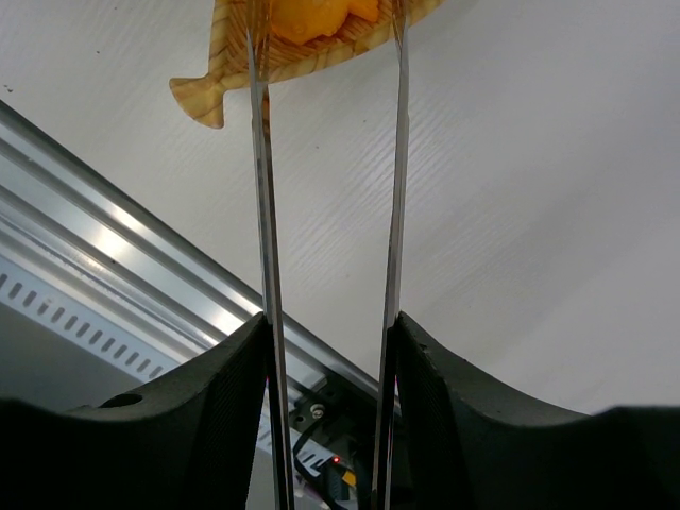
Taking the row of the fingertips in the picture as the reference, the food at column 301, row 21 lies above it.
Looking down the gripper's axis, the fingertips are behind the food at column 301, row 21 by 5.7 inches.
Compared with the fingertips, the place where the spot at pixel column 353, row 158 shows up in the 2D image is higher.
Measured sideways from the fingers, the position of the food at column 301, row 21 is 0.6 inches left.
